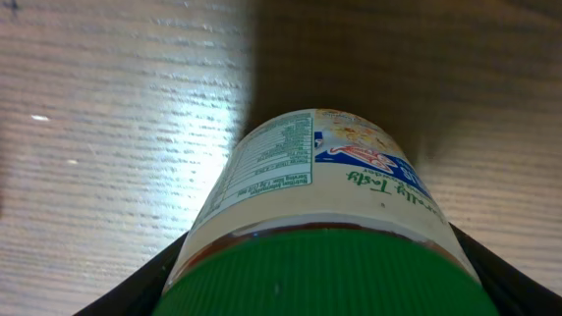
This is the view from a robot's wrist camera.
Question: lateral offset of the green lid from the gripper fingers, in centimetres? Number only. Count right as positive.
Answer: +0.3

